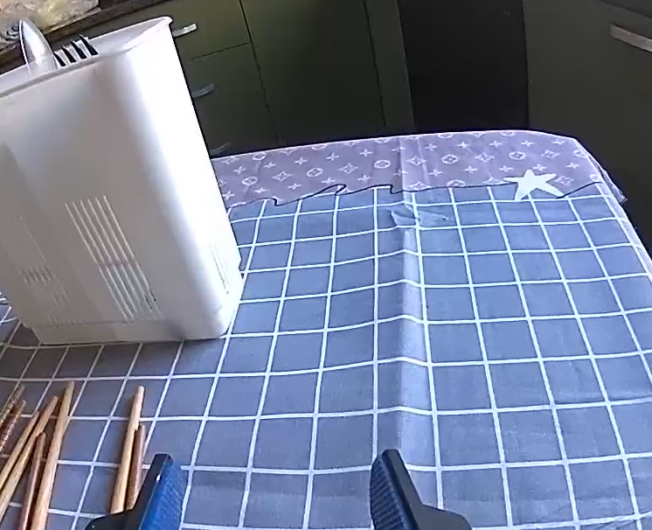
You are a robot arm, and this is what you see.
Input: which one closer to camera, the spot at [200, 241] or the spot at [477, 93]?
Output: the spot at [200, 241]
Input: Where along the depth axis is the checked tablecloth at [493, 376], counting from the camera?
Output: 22.9 centimetres
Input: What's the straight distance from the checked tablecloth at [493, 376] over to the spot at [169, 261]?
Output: 15.7 centimetres
